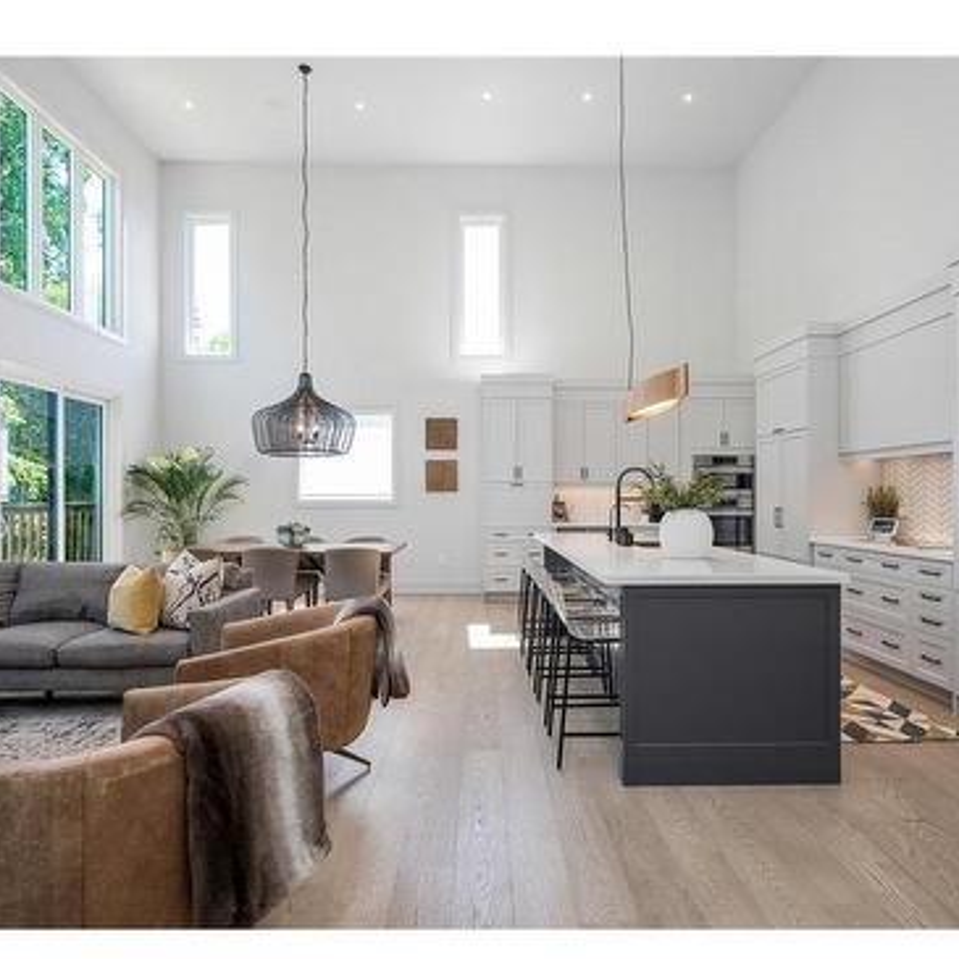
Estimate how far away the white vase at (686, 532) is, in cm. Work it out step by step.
Edges: (658, 532), (714, 532)
Real size ≈ 30.5 cm
Size in pixels = 714 - 658 = 56 px
Focal length ≈ 720 px
Distance from the camera = focal length · real size / size in pixels = 720 · 30.5 / 56 = 392.1 cm
